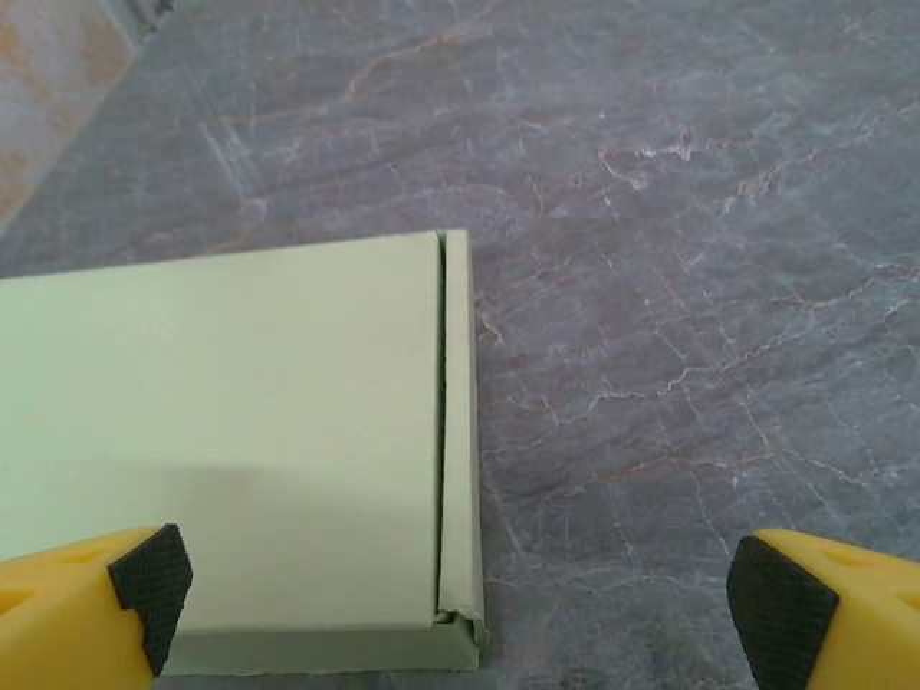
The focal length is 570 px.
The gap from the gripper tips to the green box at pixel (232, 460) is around 6.1 cm.
